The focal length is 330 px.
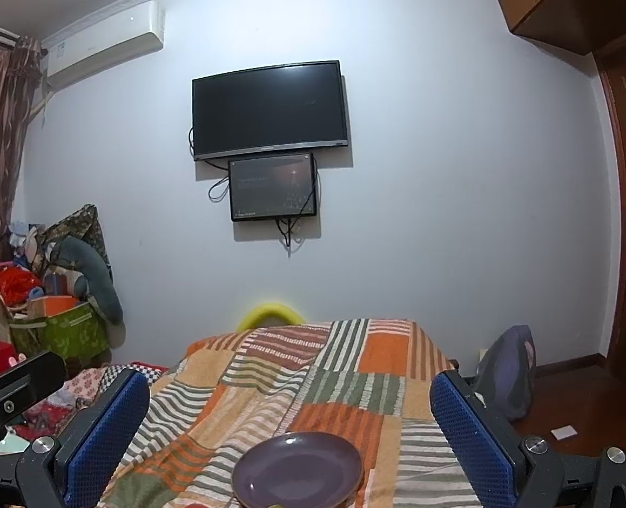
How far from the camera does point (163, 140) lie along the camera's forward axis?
152.2 centimetres

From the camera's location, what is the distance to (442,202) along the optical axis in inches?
58.70

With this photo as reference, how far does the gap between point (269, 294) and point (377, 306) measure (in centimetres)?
51.9

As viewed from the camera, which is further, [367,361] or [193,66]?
[193,66]

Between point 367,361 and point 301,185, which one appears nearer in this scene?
point 367,361

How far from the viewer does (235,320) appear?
159.4 cm

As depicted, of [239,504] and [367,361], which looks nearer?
[239,504]

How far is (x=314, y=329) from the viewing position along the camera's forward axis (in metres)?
0.893

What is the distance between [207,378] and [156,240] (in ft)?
3.605

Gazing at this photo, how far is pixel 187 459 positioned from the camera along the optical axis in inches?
17.51

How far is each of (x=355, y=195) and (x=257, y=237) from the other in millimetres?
492

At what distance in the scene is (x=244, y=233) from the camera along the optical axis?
5.088ft

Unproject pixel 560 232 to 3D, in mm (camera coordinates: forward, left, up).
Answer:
(1468, -1362, 150)

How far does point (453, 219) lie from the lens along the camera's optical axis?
1.496 meters

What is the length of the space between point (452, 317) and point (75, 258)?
1.948 meters

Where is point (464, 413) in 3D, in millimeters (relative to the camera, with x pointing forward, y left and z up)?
(88, -48, -48)

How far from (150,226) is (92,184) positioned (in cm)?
47.8

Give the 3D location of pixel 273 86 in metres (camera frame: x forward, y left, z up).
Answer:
(1.408, 0.171, 0.783)

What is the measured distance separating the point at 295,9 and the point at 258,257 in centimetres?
133.2

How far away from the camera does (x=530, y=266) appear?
1497mm

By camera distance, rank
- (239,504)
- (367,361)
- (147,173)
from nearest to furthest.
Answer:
1. (239,504)
2. (367,361)
3. (147,173)

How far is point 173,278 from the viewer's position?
1.588 meters

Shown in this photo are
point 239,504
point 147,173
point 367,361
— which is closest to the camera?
point 239,504
